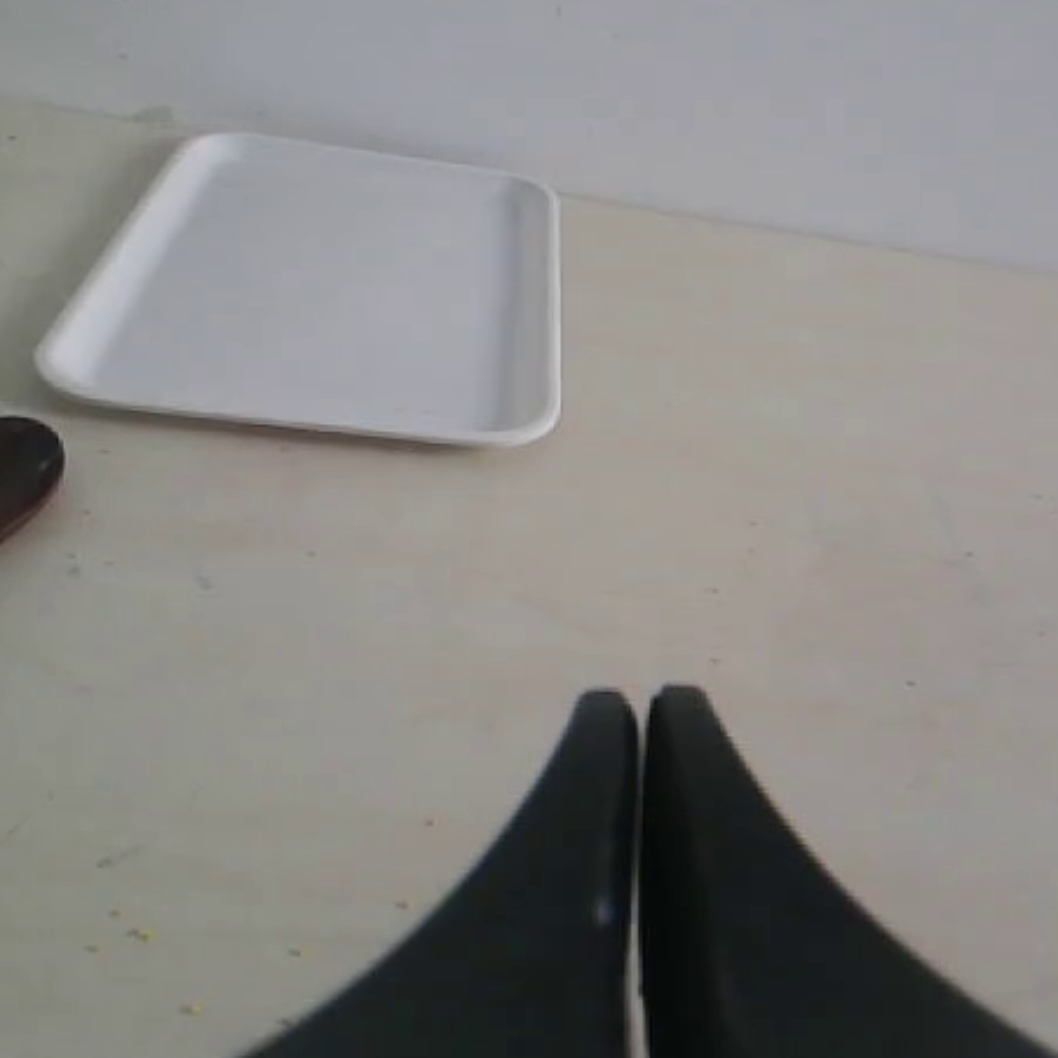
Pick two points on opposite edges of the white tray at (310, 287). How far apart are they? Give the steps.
Physical span ≈ 19.6 cm
Edges: (101, 261), (560, 316)
Span in the image = √((560 − 101)² + (316 − 261)²) = 462 px
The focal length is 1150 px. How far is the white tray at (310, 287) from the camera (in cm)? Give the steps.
Distance from the camera = focal length × physical span / span in the image = 1150 × 19.6 / 462 = 48.8 cm
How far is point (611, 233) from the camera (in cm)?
64.0
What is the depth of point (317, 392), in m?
0.463
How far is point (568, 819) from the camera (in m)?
0.089
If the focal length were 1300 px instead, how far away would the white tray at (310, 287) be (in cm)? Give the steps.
Distance from the camera = focal length × physical span / span in the image = 1300 × 19.6 / 462 = 55.2 cm
